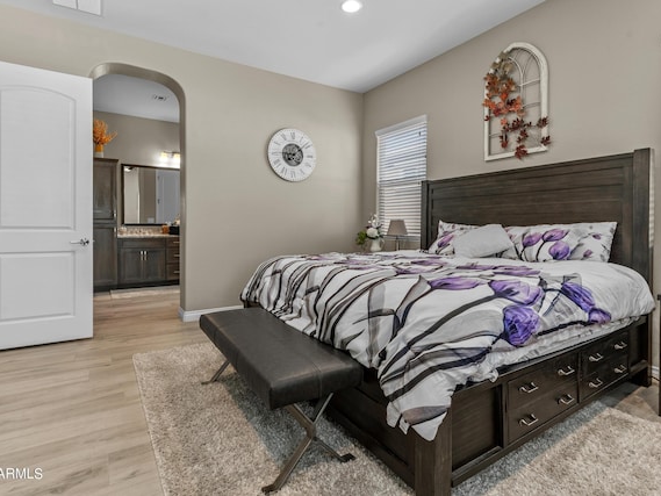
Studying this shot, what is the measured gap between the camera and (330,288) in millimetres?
2045

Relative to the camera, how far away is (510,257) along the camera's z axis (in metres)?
2.93

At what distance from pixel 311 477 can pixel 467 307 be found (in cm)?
94

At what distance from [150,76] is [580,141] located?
13.3 feet

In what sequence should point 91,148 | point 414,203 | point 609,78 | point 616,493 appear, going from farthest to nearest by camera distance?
point 414,203 > point 91,148 > point 609,78 > point 616,493

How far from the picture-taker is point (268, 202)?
454cm

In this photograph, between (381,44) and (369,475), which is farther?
(381,44)

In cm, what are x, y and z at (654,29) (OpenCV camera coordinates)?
(218, -147, 254)

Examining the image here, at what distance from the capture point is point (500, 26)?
347cm

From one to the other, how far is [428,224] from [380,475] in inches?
118

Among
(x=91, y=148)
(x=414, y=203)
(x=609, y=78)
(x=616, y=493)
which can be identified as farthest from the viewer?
(x=414, y=203)

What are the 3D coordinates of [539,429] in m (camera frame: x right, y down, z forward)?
(0.95, 0.83, 1.72)

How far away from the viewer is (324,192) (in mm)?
4930

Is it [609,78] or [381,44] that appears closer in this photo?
[609,78]

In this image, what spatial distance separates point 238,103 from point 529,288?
148 inches

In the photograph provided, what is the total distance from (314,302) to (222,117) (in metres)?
2.94

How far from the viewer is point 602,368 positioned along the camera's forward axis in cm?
211

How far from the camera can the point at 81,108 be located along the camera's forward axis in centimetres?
329

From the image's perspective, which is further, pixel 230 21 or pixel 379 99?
pixel 379 99

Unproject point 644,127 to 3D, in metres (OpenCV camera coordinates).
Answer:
(2.15, -0.83, 2.59)

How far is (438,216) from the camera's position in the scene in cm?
402

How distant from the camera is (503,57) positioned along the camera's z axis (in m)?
3.41

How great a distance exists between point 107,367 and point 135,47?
9.88ft
